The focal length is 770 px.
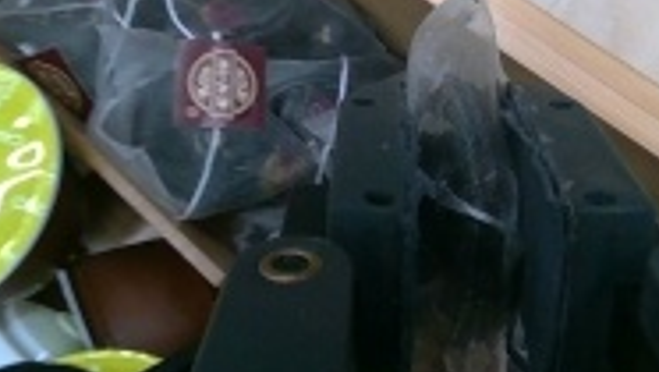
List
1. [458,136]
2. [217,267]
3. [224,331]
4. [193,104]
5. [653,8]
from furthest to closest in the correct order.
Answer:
[653,8]
[193,104]
[217,267]
[458,136]
[224,331]

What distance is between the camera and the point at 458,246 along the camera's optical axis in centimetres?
8.9

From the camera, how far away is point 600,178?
0.082m

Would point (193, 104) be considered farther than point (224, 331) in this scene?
Yes

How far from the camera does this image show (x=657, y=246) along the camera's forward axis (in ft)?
0.243

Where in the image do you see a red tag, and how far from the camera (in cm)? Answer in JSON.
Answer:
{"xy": [221, 79], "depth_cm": 17.4}

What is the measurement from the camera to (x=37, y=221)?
14.7 centimetres

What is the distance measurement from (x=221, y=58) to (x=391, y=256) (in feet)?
0.351

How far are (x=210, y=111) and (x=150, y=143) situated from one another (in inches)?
0.58

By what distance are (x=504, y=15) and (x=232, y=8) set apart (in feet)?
0.214

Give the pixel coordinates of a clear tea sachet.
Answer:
[455, 217]

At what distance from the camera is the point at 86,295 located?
17.5cm

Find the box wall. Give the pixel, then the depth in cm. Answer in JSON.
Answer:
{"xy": [628, 125], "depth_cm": 13.7}

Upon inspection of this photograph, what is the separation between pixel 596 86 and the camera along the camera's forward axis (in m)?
0.140

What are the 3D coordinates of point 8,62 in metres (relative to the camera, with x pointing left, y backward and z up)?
(0.071, -0.176, 0.028)

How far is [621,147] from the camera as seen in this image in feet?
0.462

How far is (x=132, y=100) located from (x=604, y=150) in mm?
114

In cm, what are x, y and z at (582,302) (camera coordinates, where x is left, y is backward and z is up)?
(-2.6, -7.9, -1.2)

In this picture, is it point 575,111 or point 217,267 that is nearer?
point 575,111

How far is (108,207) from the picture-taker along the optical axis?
182 millimetres
